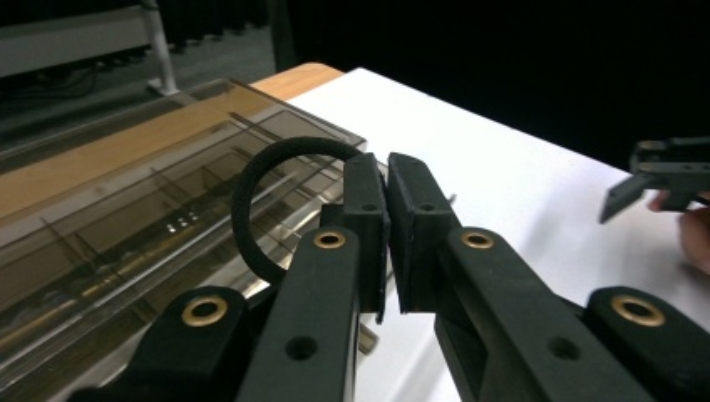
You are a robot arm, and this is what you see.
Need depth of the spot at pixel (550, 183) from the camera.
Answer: The camera is separated from the spot at pixel (550, 183) by 40.6 cm.
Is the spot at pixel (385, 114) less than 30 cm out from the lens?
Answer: no
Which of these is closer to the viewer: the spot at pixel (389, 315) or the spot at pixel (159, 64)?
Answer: Between the spot at pixel (389, 315) and the spot at pixel (159, 64), the one closer to the camera is the spot at pixel (389, 315).
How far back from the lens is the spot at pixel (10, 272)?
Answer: The image puts the spot at pixel (10, 272) at a depth of 21.6 cm.
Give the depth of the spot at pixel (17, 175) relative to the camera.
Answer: The depth of the spot at pixel (17, 175) is 20.0 cm.
